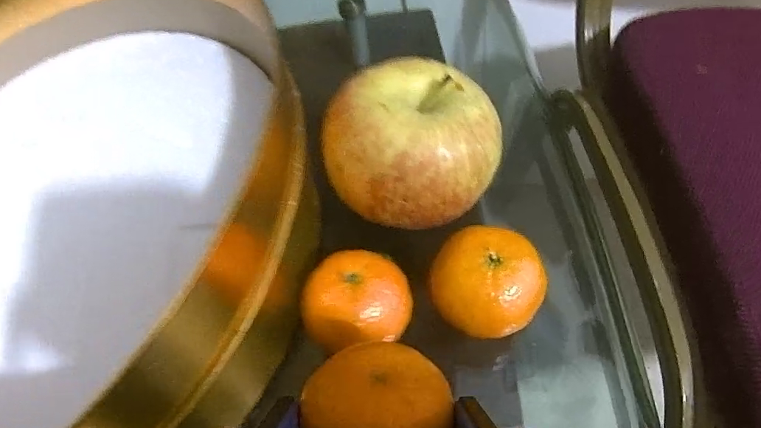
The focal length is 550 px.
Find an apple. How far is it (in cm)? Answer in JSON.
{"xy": [413, 144], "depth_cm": 21.3}
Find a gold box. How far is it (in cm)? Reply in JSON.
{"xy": [195, 384], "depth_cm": 18.6}
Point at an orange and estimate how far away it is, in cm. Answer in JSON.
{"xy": [377, 413], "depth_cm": 13.5}
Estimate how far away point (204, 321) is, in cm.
17.6
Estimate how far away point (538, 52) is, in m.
0.547
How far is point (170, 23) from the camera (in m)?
0.329
